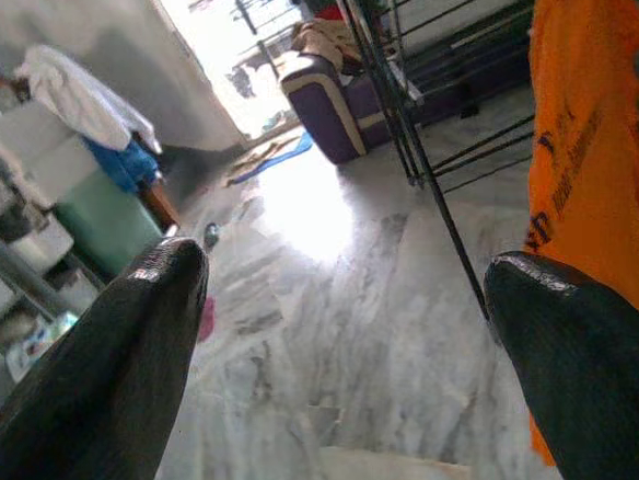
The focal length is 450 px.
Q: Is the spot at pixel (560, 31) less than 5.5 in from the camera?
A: nope
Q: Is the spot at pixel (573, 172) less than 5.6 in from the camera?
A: nope
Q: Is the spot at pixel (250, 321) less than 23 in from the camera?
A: nope
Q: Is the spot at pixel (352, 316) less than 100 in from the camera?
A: yep
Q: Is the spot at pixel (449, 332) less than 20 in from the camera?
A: nope
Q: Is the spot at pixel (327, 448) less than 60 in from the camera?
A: yep
